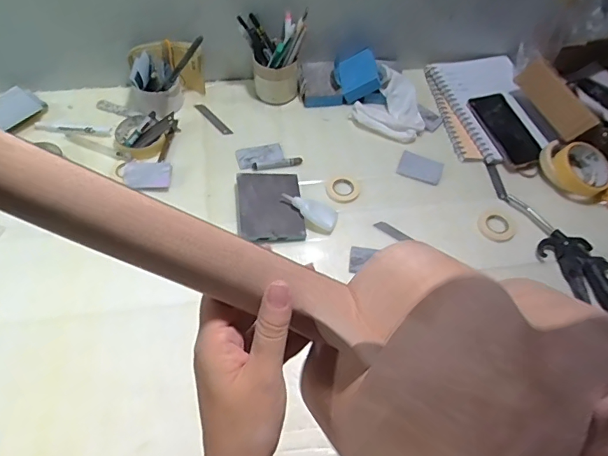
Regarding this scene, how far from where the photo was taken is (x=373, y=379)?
0.267m

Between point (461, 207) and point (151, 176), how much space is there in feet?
1.590

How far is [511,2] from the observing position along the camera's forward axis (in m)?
0.744

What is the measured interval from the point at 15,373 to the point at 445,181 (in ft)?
2.131

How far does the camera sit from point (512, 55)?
2.735ft

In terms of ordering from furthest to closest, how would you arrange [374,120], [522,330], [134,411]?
[374,120]
[134,411]
[522,330]

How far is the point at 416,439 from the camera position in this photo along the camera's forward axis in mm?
296

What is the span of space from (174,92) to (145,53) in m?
0.079

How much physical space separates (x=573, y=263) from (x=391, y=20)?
0.539 metres

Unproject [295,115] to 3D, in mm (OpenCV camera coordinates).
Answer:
(-16, -206, 829)

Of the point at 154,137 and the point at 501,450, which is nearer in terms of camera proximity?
the point at 501,450

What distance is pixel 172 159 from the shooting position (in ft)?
2.484

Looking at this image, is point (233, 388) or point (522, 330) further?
point (522, 330)

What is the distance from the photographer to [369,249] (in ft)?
2.150

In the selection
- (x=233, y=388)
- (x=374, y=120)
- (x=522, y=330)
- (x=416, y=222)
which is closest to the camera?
(x=233, y=388)

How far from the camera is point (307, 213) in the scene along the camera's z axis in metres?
0.679

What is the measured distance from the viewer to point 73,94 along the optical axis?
0.821m

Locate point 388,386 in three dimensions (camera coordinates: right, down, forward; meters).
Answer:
(0.051, 0.096, 0.273)

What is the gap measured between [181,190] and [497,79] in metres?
0.579

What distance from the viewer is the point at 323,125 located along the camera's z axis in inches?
31.85

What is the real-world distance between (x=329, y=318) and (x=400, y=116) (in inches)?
23.44

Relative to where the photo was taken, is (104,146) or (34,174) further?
(104,146)

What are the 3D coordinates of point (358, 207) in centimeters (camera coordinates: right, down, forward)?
(8.5, -3.1, 71.0)
